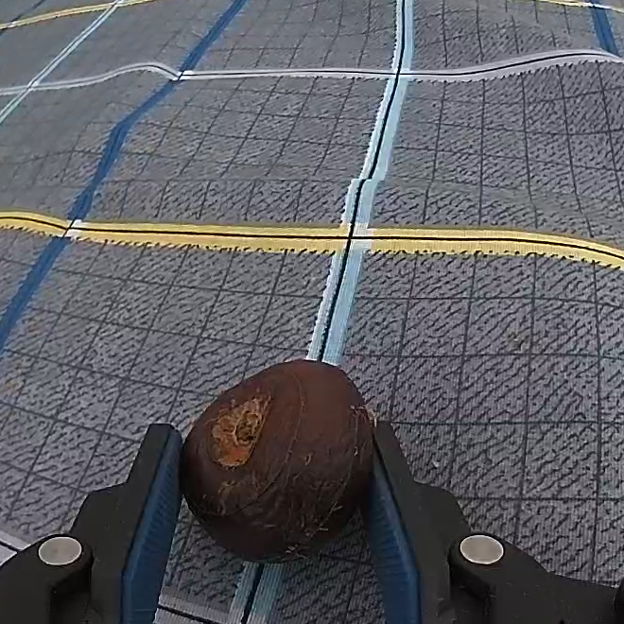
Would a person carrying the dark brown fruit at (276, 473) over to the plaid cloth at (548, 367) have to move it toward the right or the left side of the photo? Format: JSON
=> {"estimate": "right"}
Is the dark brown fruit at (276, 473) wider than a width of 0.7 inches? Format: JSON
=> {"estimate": true}
